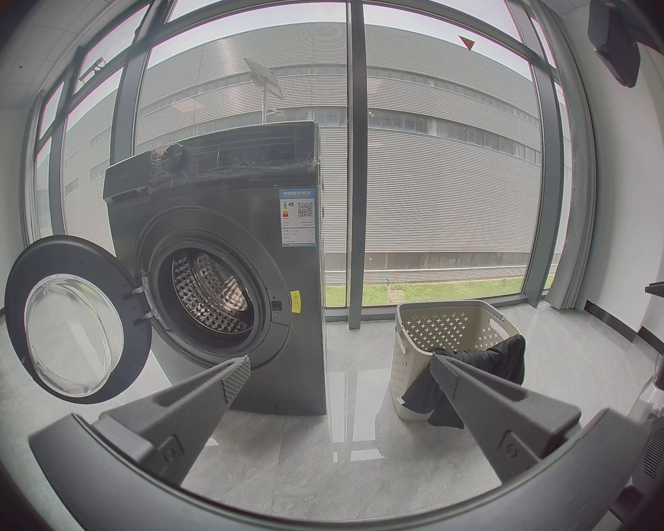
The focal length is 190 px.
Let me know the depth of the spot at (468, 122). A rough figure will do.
32 in or so.

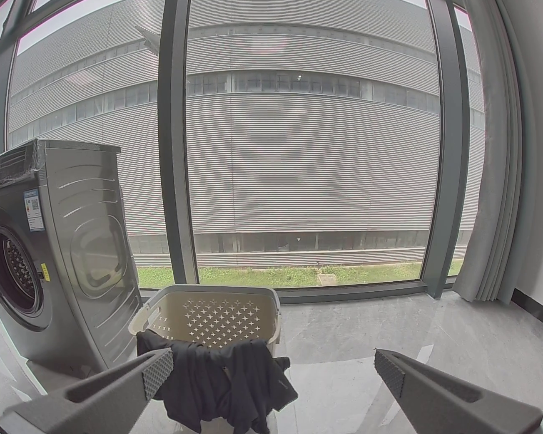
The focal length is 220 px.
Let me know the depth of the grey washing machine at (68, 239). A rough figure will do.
19 in or so.

